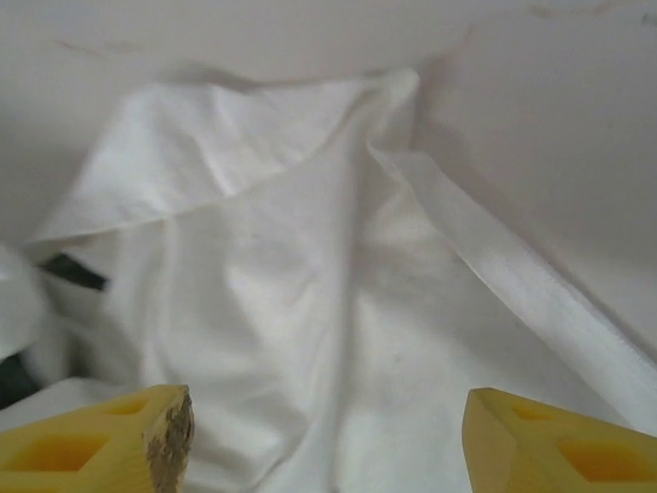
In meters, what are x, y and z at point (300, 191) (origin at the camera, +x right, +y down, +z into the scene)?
(-0.013, -0.025, 0.214)

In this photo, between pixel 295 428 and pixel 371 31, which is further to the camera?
pixel 371 31

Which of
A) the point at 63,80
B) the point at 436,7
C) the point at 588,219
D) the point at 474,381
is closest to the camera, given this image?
the point at 474,381

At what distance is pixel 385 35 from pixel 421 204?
0.265 ft

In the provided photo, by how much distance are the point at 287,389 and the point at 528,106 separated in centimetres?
14.9

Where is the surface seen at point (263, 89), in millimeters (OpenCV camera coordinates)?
(-31, -75, 223)

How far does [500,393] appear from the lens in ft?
0.29

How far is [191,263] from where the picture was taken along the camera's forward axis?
0.661 feet

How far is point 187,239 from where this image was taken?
206 millimetres

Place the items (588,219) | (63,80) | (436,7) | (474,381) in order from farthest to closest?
(63,80) > (436,7) > (588,219) > (474,381)

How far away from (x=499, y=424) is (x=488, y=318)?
0.339 feet

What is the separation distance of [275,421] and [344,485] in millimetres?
34

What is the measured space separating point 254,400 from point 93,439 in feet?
0.35

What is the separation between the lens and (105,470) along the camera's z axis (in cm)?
6.2

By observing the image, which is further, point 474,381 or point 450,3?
point 450,3

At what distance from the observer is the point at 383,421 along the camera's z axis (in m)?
0.17

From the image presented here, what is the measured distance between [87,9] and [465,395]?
272 mm

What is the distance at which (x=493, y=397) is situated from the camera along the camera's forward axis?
0.09m

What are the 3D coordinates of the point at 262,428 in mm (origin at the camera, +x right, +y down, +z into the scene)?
(-24, 66, 171)

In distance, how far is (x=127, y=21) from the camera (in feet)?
0.81

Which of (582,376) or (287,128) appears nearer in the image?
(582,376)

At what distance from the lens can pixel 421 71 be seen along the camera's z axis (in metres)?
0.21

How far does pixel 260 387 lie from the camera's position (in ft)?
0.58
